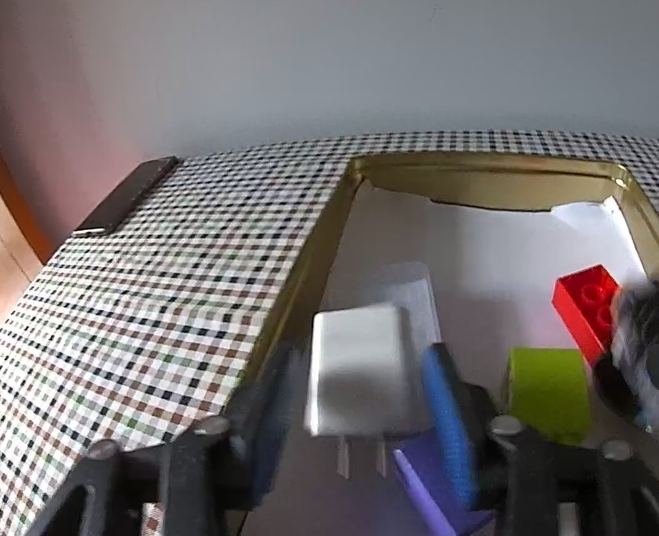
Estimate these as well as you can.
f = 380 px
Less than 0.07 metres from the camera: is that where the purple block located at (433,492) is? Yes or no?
no
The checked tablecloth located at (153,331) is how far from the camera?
0.232 metres
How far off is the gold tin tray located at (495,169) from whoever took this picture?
0.228 metres
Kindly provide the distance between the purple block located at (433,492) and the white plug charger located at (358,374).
0.043 metres
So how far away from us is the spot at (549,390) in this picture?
0.115 metres
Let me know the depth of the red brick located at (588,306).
0.147 metres
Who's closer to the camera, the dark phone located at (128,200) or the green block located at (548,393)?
the green block
